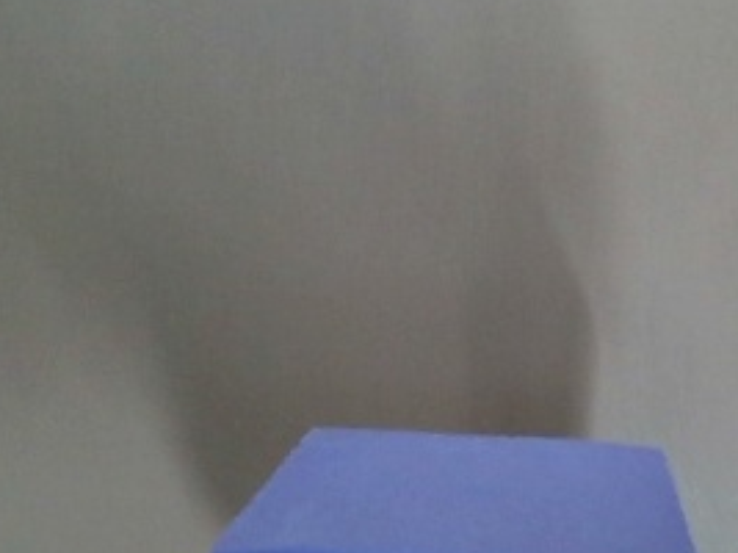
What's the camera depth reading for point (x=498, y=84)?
199 millimetres
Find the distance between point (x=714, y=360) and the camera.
205 millimetres
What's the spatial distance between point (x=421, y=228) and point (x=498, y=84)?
31 millimetres
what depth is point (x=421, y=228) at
204 millimetres
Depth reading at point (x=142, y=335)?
211 millimetres
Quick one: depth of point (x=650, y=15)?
195 millimetres
